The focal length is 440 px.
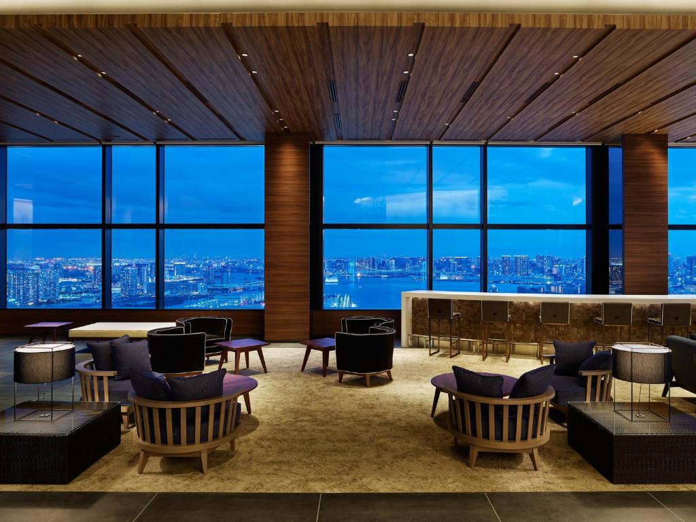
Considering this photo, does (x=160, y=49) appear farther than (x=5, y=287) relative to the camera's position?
No

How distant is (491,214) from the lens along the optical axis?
964cm

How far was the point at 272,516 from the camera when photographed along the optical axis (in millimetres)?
2795

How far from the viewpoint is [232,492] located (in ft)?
10.1

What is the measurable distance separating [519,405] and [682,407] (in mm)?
2908

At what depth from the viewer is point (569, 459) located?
11.9 feet

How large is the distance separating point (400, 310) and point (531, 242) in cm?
325

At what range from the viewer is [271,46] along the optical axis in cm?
505

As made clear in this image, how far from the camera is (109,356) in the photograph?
15.4 feet

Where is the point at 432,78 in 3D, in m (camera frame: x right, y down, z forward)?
(1.13, -2.44, 5.92)

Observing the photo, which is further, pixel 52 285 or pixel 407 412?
pixel 52 285

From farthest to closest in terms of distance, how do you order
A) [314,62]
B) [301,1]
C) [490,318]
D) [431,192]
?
[431,192] > [490,318] > [314,62] > [301,1]

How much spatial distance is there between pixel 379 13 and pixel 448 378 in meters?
3.79

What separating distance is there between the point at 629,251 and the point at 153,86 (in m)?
8.93

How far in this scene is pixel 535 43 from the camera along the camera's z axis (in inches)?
194

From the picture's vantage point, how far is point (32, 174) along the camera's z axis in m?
9.95

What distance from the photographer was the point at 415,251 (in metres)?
9.73

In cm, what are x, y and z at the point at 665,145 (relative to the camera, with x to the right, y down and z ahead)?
(624, -226, 870)

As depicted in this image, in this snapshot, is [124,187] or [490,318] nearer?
[490,318]

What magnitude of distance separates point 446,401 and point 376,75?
4.19 metres

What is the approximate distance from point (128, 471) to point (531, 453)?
313cm

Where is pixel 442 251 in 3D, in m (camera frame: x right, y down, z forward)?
(2.05, -0.21, 9.64)

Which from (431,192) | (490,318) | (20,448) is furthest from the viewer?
(431,192)
